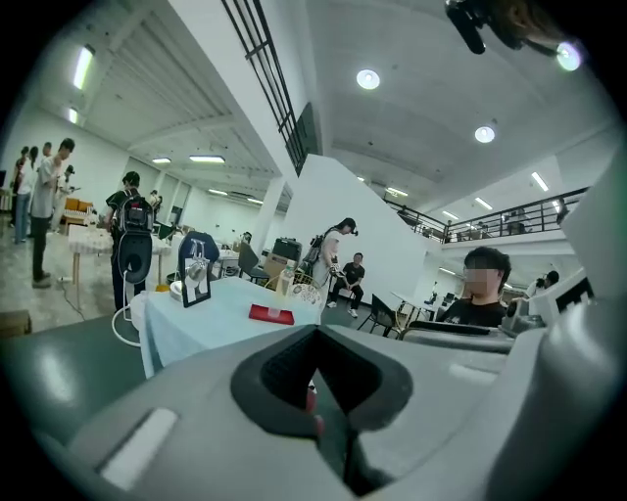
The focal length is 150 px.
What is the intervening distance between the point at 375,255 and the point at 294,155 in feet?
10.618

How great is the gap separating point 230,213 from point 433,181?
804.7cm

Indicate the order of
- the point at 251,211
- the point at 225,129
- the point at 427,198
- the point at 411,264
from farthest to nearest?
the point at 427,198 > the point at 251,211 > the point at 411,264 > the point at 225,129

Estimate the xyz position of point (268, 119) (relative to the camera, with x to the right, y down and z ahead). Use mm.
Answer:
(-696, -1997, 1731)

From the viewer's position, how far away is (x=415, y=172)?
16.135ft

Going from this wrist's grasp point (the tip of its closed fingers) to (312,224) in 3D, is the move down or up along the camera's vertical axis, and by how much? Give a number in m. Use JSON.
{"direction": "up", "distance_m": 0.719}

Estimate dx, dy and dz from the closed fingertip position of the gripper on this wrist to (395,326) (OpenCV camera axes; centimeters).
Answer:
(97.0, 85.7, 145.7)

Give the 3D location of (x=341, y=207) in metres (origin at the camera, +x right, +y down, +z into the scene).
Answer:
(0.641, -1.081, 3.497)

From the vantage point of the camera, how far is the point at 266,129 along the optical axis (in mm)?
1797

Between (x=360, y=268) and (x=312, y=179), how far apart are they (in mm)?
2529

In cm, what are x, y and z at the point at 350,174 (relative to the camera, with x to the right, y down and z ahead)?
(91.0, -201.8, 353.1)

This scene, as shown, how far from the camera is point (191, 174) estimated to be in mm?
3664

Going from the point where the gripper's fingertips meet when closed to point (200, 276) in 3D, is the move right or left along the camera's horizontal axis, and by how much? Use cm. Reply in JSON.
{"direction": "left", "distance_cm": 36.5}

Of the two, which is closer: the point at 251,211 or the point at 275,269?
the point at 275,269

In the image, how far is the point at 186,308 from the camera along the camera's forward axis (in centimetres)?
42.2

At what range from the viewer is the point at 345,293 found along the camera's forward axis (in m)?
3.441

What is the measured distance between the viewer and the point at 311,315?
74.8cm

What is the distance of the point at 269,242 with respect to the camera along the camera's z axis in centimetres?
534.6

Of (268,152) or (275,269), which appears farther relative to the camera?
(275,269)

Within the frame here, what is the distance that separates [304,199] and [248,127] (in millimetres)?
2168

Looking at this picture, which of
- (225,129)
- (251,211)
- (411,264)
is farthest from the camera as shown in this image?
(251,211)

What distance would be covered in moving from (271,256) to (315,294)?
5.746ft

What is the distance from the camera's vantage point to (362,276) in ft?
9.947

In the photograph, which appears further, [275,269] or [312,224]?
[312,224]

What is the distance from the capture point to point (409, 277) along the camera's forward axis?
3327mm

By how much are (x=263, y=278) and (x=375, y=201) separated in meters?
3.146

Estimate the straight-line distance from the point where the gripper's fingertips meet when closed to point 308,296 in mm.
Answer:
1237
